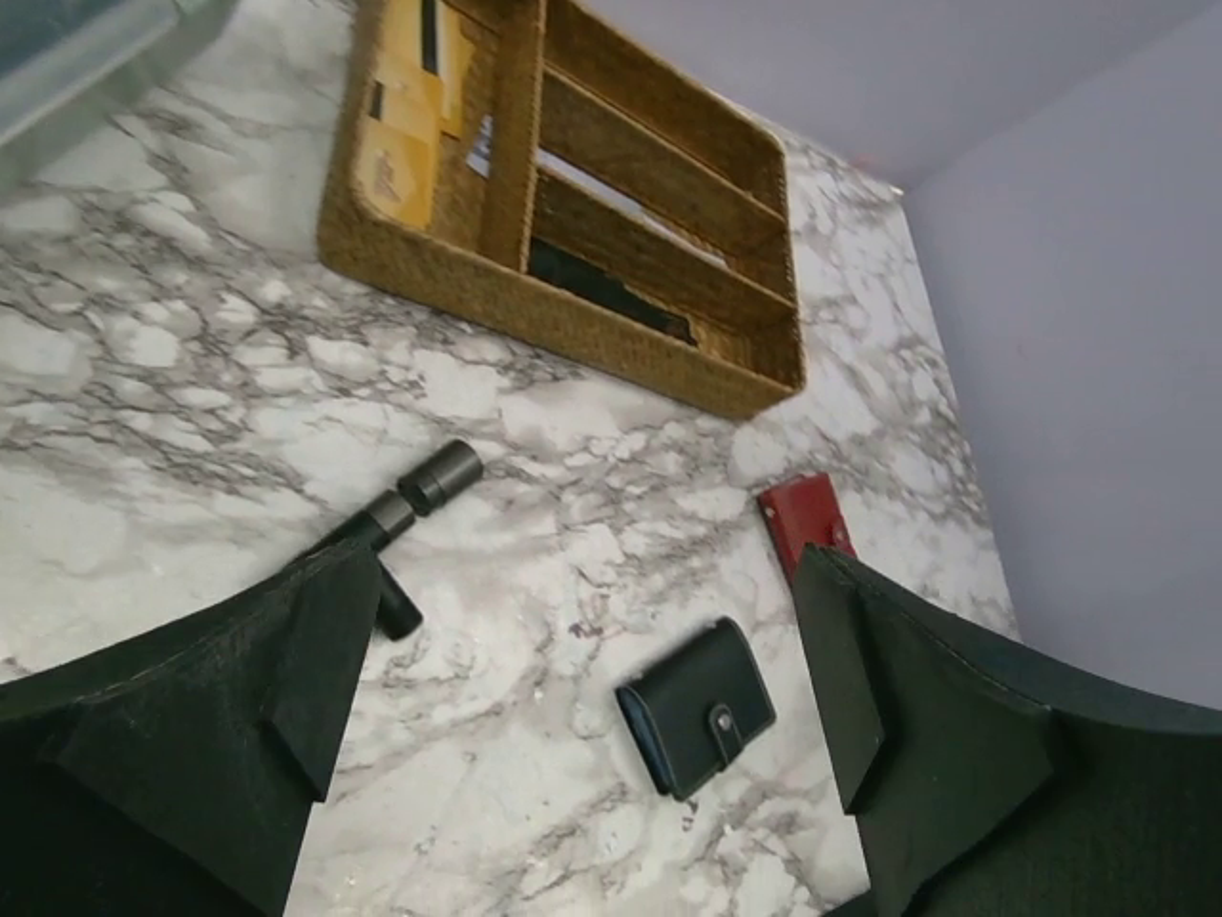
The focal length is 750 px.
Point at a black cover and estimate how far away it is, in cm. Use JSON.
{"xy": [694, 711], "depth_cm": 46.1}
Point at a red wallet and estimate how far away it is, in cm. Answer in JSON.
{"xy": [799, 507], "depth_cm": 58.7}
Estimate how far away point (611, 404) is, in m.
0.523
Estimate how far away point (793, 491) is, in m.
0.586
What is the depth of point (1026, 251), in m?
0.856
